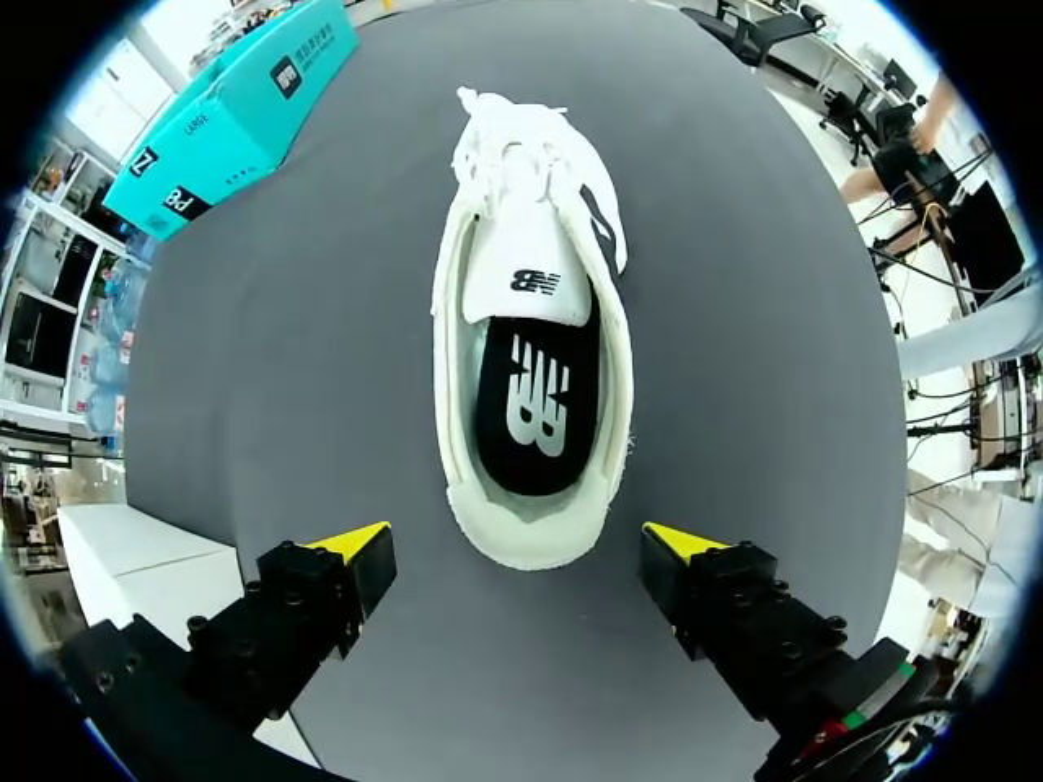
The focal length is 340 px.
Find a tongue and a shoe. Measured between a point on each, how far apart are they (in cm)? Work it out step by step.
Tongue: pixel (527, 272), depth: about 13.5 cm
Shoe: pixel (533, 365), depth: about 16.9 cm
Offset across the image: about 3.6 cm
Depth offset = 16.9 - 13.5 = 3.4 cm
Straight-line distance = sqrt(offset across the image^2 + depth offset^2) = sqrt(3.6^2 + 3.4^2) = 5.0 cm
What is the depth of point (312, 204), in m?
0.240
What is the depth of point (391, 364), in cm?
21.4
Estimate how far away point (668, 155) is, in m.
0.230
